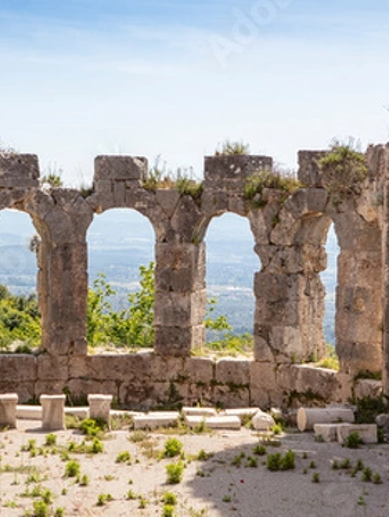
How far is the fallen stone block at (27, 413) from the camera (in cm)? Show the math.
Edge pixels: (16, 412), (42, 413)
True size ~ 36.8 cm
Apparent size = sqrt((42 - 16)**2 + (413 - 412)**2) = 26 px
Focal length ~ 1020 px
Distance from the camera = focal length * true size / apparent size = 1020 * 36.8 / 26 = 1443.7 cm
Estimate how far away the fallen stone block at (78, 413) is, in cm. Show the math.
Edge pixels: (65, 413), (89, 412)
True size ~ 33.8 cm
Apparent size = sqrt((89 - 65)**2 + (413 - 412)**2) = 24 px
Distance from the camera = focal length * true size / apparent size = 1020 * 33.8 / 24 = 1436.5 cm
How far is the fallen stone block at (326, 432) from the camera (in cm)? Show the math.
Edge pixels: (313, 432), (337, 432)
True size ~ 29.5 cm
Apparent size = 337 - 313 = 24 px
Distance from the camera = focal length * true size / apparent size = 1020 * 29.5 / 24 = 1253.8 cm
